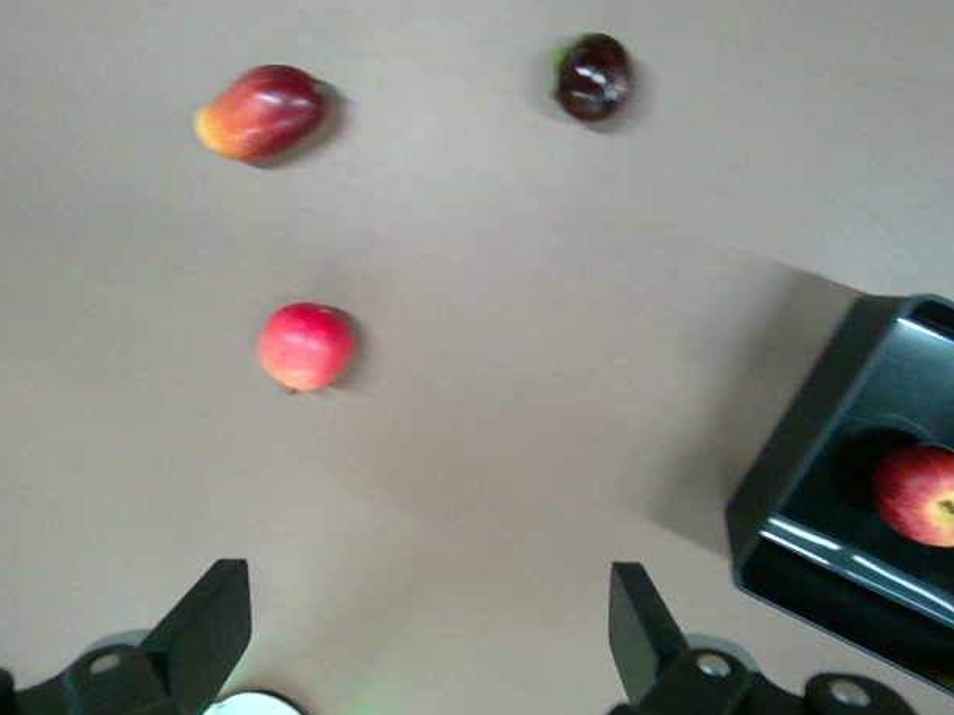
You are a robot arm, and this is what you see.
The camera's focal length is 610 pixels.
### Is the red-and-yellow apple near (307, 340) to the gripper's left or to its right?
left

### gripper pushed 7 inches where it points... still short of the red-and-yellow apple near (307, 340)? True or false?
True

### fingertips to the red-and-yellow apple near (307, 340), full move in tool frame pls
5.1 inches left, then 1.9 inches up, then 14.7 inches forward

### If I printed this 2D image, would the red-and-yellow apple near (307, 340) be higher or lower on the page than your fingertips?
Higher

